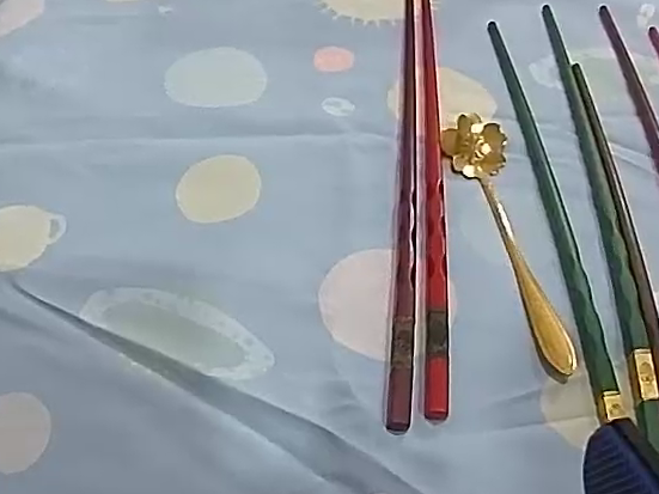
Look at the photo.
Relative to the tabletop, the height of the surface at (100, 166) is 0.0 centimeters.
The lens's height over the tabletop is 22.5 centimeters.
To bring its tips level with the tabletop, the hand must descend 10.2 centimeters.
